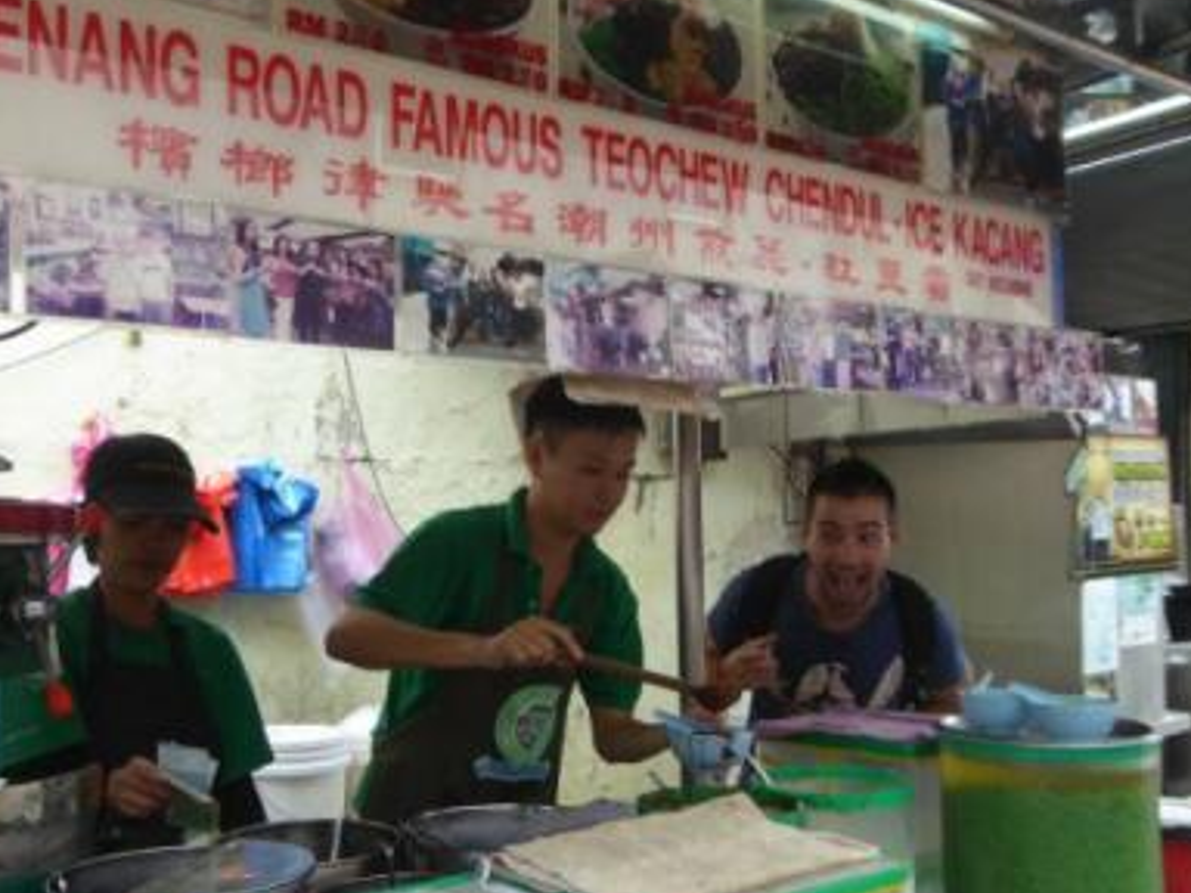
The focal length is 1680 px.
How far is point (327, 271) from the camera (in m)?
2.12
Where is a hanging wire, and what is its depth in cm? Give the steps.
Pixel: (367, 444)
Edge pixels: (342, 351), (398, 531)
Span in pixels = √((398 - 342)² + (531 - 351)²) = 189 px
Physical span ≈ 53.7 cm
Distance = focal length · physical span / span in pixels = 1680 · 53.7 / 189 = 477.3 cm
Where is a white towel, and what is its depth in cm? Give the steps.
Pixel: (680, 860)
Edge pixels: (504, 869), (876, 851)
Span in pixels = √((876 - 504)² + (869 - 851)²) = 372 px
Physical span ≈ 40.6 cm
Distance = focal length · physical span / span in pixels = 1680 · 40.6 / 372 = 183.4 cm
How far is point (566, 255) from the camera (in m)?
2.39
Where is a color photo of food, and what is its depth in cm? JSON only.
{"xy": [842, 75], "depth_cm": 279.1}
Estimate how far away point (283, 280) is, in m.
2.08
